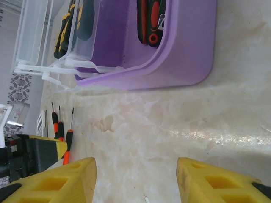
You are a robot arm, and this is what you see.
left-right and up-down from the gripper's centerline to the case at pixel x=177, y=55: 3 centimeters to the right, then 5 centimeters up
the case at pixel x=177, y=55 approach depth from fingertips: 4 centimeters
